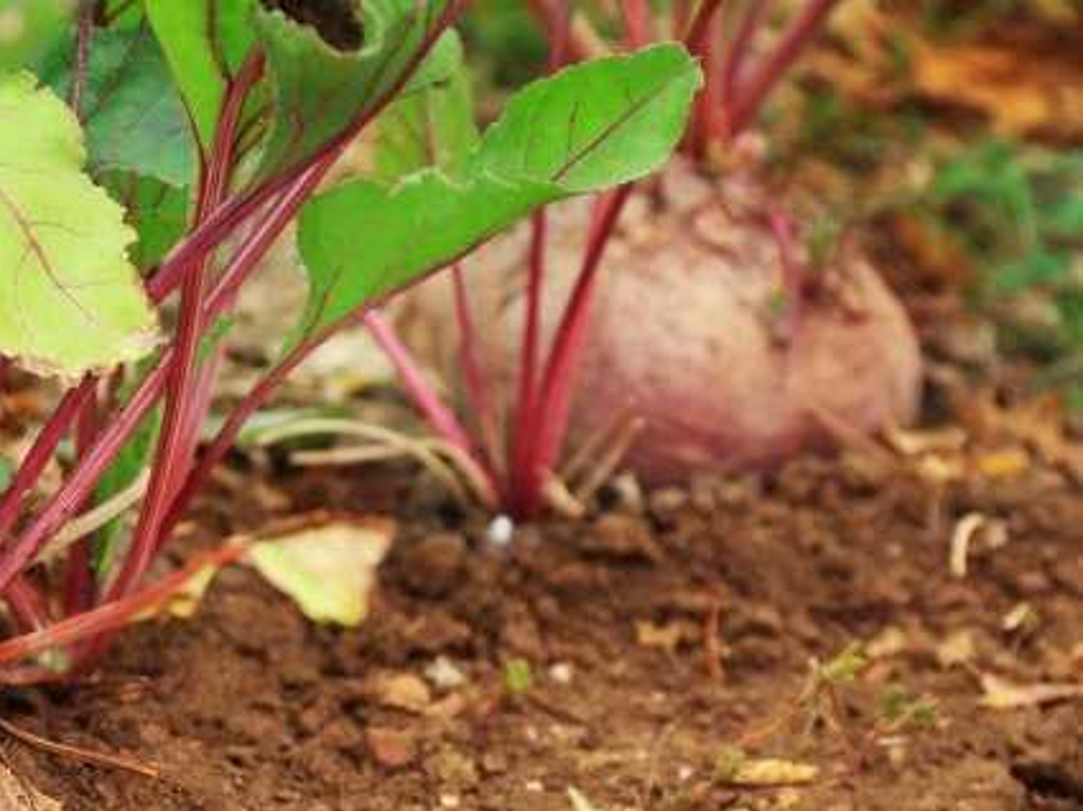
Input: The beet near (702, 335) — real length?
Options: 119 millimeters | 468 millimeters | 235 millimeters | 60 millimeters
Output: 119 millimeters
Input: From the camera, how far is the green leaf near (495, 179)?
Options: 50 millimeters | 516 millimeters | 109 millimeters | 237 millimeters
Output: 516 millimeters
